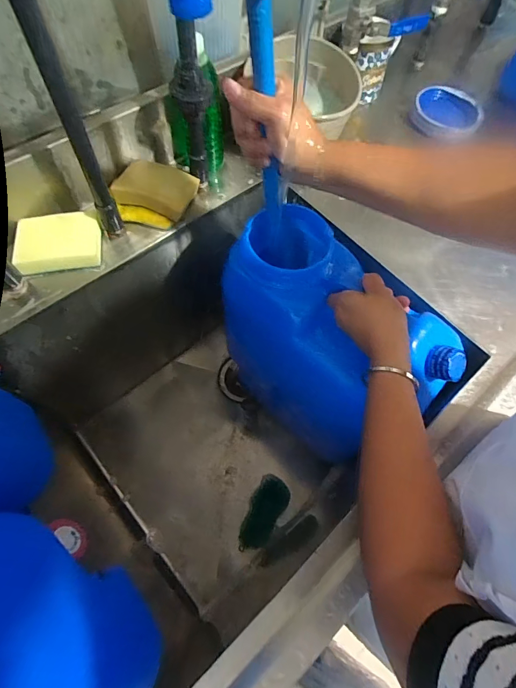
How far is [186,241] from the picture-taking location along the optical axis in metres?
0.567

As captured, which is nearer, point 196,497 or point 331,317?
point 331,317

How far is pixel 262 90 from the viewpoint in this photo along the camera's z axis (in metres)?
0.337

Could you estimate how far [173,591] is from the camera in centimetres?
61.8

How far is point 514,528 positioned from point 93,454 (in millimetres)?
718

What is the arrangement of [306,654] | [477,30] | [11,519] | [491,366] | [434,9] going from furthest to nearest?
[477,30] → [434,9] → [491,366] → [306,654] → [11,519]

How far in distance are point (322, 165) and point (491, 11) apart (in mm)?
881

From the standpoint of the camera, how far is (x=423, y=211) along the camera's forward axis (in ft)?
1.139

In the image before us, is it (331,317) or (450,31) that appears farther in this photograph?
(450,31)

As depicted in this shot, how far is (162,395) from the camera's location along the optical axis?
0.781 metres

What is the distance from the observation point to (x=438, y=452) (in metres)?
0.405

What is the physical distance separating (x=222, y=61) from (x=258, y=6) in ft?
0.959

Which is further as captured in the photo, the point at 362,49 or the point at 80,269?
the point at 362,49

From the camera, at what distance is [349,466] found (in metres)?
0.645

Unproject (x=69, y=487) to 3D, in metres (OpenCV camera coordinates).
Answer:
(-0.345, 0.264, 0.672)

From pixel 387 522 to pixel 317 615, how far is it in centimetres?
14.0

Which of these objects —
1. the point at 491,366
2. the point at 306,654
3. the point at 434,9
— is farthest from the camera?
the point at 434,9

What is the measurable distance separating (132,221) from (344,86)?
406 mm

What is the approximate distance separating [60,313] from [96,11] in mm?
420

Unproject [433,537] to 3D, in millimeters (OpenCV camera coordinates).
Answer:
(131, 144, 266)

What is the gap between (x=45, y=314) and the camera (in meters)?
0.483

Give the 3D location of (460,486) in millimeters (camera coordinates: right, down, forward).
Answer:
(163, 115, 287)

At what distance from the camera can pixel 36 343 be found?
1.669 ft
